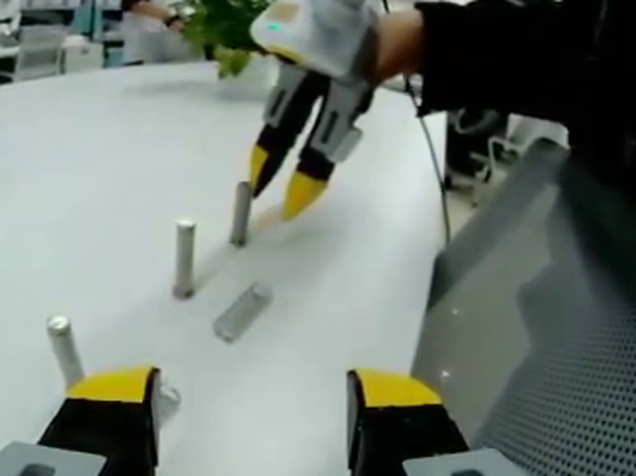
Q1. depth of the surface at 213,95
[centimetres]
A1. 89.7 cm

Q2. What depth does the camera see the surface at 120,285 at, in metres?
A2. 0.238 m

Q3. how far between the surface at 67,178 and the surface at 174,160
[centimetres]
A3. 15.1 cm

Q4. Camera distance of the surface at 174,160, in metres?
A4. 0.458 m

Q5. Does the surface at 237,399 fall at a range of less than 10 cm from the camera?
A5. nope

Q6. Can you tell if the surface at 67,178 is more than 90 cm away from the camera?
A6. nope

